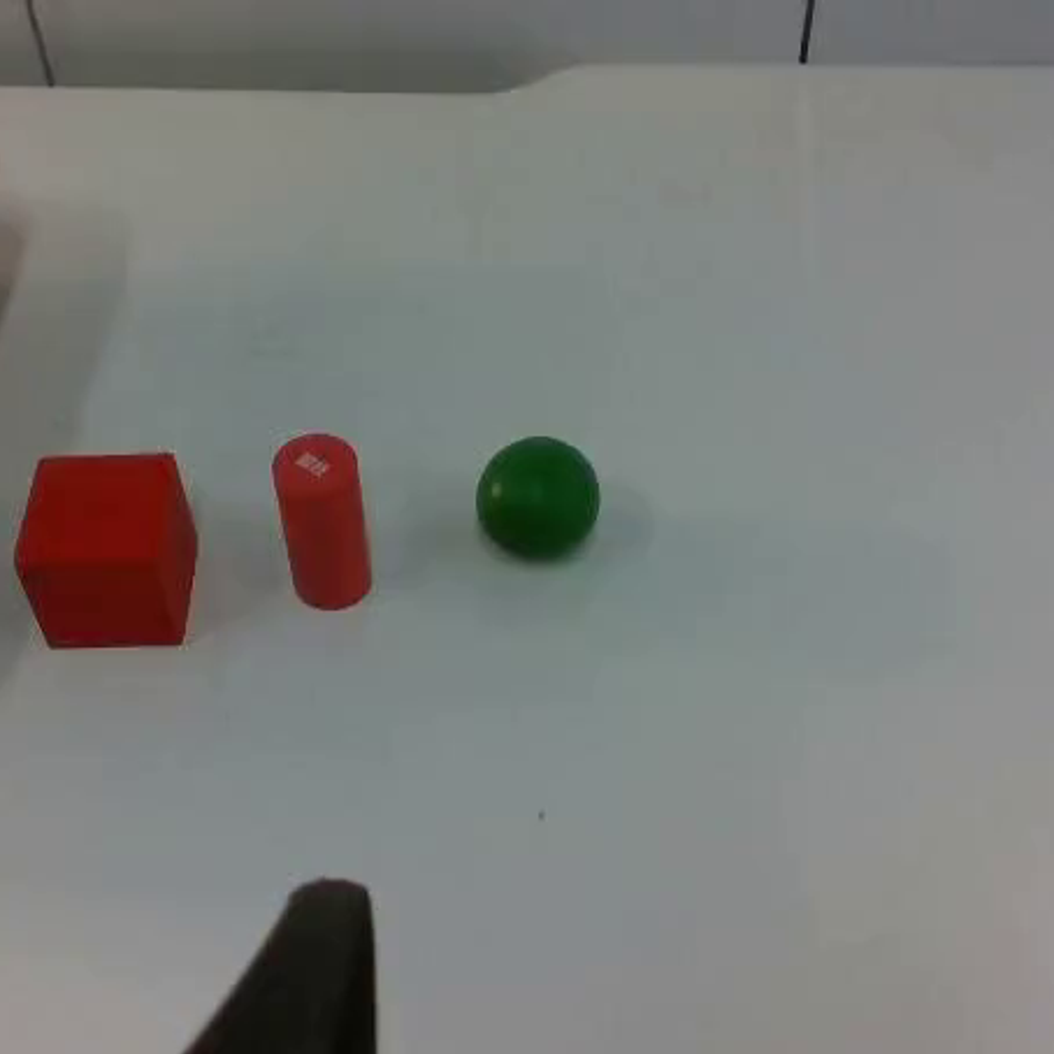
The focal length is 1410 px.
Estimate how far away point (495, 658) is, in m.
0.49
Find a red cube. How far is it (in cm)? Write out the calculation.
Pixel: (107, 546)
Opposite edges: (102, 455), (108, 643)
Apparent span = √((108 − 102)² + (643 − 455)²) = 188 px
Actual span ≈ 6.6 cm
Depth = focal length × actual span ÷ apparent span = 1410 × 6.6 ÷ 188 = 49.5 cm
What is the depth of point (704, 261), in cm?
62.7
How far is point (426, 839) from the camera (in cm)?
44.6
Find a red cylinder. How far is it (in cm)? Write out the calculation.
Pixel: (314, 470)
Opposite edges: (284, 527), (363, 516)
Apparent span = √((363 − 284)² + (527 − 516)²) = 80 px
Actual span ≈ 2.7 cm
Depth = focal length × actual span ÷ apparent span = 1410 × 2.7 ÷ 80 = 47.6 cm
